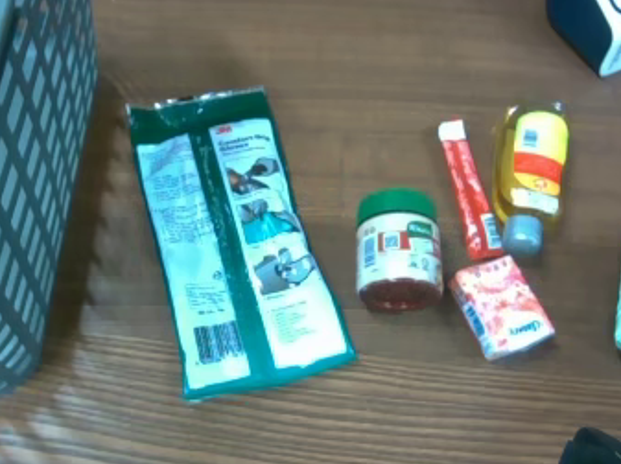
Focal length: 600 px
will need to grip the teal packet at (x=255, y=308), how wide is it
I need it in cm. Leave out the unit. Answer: 12.5
